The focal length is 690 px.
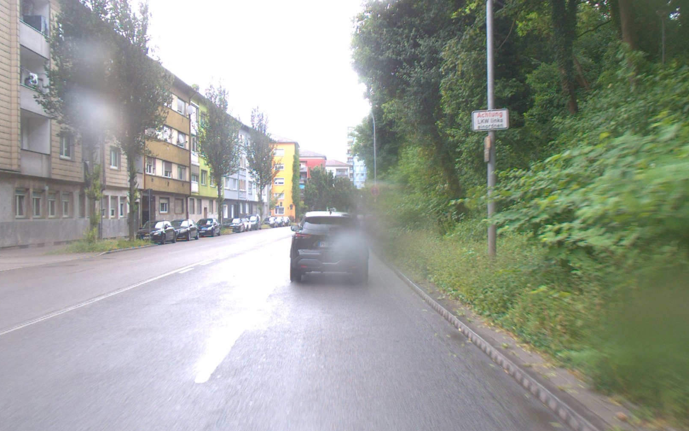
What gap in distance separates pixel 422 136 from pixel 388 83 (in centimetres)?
255

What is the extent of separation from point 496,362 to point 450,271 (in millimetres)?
5228

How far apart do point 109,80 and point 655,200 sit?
36765mm

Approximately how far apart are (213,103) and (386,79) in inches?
1567

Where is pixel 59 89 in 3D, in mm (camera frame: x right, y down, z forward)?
(-12455, -5231, 29938)

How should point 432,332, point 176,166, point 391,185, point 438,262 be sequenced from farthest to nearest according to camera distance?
point 176,166 → point 391,185 → point 438,262 → point 432,332

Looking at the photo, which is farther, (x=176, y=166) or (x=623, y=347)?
(x=176, y=166)

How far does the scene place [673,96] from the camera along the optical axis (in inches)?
488

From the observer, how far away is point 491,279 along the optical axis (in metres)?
10.6

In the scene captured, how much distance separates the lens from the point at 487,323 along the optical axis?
915 cm

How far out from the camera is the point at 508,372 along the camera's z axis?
7.02m

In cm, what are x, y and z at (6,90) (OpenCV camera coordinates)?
(-1555, -547, 3159)

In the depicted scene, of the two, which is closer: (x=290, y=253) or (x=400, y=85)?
(x=290, y=253)

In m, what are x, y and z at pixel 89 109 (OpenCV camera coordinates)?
(-11.44, -4.53, 30.87)

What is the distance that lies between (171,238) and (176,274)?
2616 cm

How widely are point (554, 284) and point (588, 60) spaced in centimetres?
4444

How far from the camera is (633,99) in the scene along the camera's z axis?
15500mm

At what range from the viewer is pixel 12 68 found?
105 ft

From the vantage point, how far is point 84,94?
3221 centimetres

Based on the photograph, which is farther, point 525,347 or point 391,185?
point 391,185

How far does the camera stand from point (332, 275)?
48.9 ft

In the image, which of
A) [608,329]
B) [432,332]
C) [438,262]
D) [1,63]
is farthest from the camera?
[1,63]

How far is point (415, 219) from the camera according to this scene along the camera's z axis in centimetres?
2550
